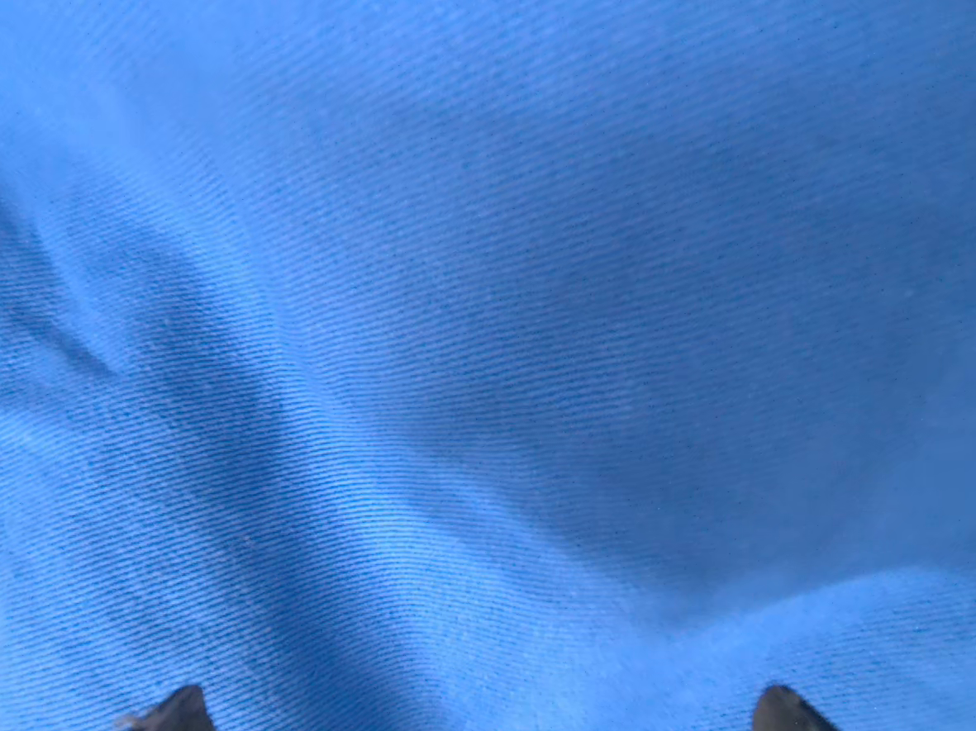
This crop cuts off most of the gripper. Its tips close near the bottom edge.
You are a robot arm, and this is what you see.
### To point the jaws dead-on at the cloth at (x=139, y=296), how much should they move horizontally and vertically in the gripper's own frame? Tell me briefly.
Move 75mm to the left and 53mm up.

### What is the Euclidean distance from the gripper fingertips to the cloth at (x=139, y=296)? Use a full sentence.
The gap between the jaw tips and the cloth is about 107mm.

